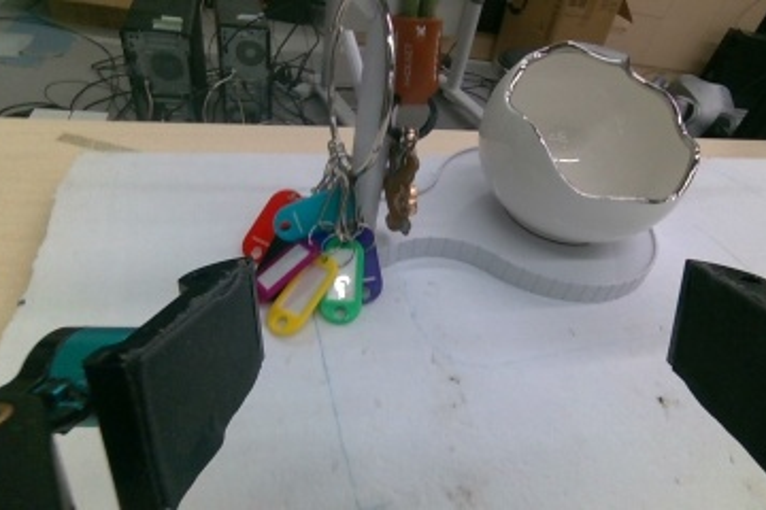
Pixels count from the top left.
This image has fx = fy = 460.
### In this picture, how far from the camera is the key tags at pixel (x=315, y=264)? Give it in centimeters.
24 centimeters.

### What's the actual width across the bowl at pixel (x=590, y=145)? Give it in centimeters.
12 centimeters.

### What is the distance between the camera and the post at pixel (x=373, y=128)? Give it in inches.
9 inches.

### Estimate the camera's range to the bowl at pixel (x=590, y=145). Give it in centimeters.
34 centimeters.

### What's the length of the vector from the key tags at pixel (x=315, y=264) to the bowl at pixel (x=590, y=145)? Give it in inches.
9 inches.

